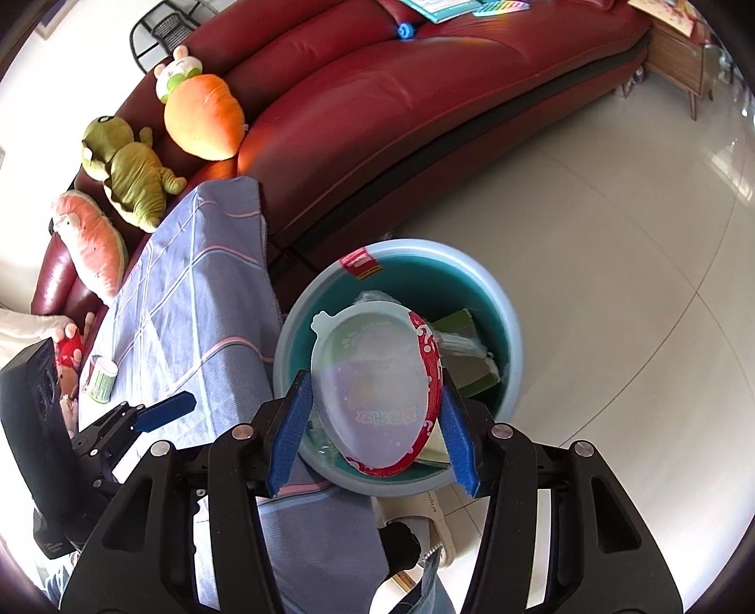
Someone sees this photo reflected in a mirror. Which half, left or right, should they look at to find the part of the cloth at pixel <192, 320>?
right
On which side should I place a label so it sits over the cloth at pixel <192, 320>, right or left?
left
